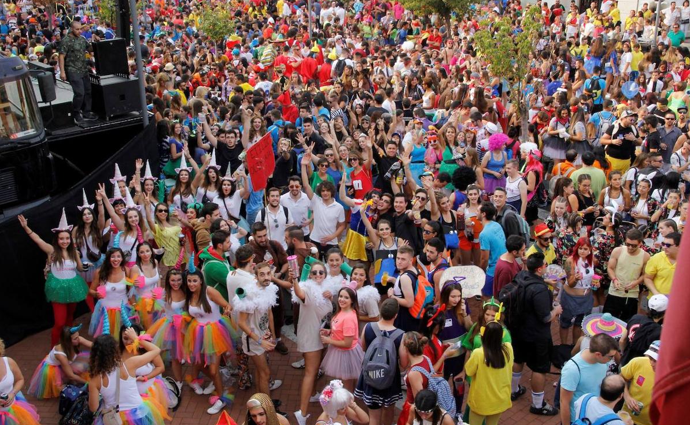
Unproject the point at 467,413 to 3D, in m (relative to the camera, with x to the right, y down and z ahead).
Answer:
(1.13, 1.85, 6.65)

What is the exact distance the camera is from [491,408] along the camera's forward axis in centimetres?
635

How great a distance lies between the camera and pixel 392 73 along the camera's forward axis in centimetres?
1904

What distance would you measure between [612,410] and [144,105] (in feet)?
34.9

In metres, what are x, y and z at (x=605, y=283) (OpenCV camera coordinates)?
(3.09, 0.85, 8.59)

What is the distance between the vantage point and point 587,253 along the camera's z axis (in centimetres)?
786

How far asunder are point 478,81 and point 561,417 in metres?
10.3

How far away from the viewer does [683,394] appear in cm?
127

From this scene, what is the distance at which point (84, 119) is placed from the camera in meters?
13.4

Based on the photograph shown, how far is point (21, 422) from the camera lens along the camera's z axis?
6.77 meters

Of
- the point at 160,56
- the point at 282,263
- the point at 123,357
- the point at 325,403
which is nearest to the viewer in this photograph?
the point at 325,403

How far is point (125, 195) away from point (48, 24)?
77.2 ft

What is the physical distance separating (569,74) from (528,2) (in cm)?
1842

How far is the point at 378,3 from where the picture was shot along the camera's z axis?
111ft

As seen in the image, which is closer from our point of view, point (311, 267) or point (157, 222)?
point (311, 267)

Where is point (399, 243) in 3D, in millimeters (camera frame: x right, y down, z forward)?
(635, 358, 8364)

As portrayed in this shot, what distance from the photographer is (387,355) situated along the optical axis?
636 cm

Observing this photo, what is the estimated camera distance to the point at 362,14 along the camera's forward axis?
32274 mm

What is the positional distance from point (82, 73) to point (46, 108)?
945mm

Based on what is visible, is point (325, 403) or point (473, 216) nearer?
point (325, 403)

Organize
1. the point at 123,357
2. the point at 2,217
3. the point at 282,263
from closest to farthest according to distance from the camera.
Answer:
the point at 123,357, the point at 282,263, the point at 2,217

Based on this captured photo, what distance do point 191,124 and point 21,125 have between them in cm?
275

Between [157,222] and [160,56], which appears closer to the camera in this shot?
[157,222]
